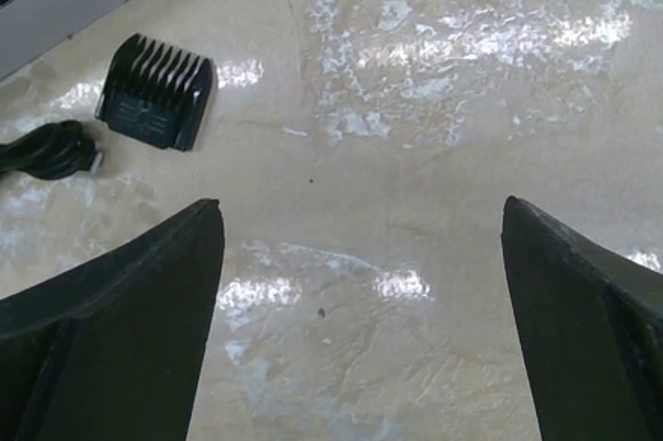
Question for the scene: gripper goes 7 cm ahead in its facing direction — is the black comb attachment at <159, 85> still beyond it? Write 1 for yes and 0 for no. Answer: 1
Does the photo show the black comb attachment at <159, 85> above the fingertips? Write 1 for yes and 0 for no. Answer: 1.
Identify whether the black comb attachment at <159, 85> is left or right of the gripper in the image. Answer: Left for the black comb attachment at <159, 85>.
